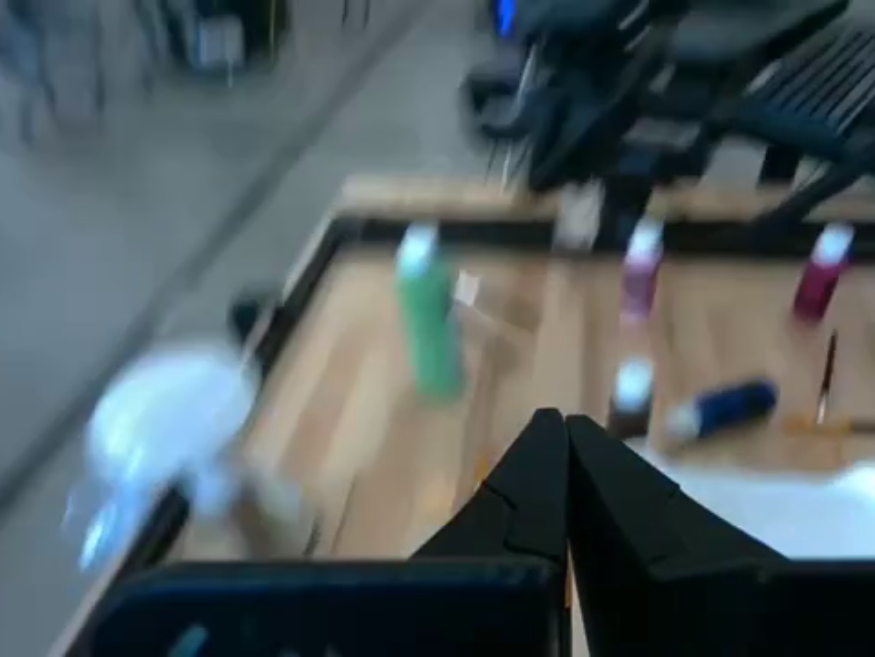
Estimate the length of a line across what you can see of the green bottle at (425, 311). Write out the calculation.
True size ~ 4.3 cm
Endpoints: (402, 314), (453, 309)
Apparent size = sqrt((453 - 402)**2 + (314 - 309)**2) = 51 px
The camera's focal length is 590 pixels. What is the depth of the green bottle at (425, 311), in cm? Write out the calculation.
Distance = focal length * true size / apparent size = 590 * 4.3 / 51 = 49.7 cm
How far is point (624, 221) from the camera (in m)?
0.692
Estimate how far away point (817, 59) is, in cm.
90.6
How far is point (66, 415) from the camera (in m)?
1.688
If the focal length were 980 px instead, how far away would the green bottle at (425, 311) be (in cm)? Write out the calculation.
Distance = focal length * true size / apparent size = 980 * 4.3 / 51 = 82.6 cm
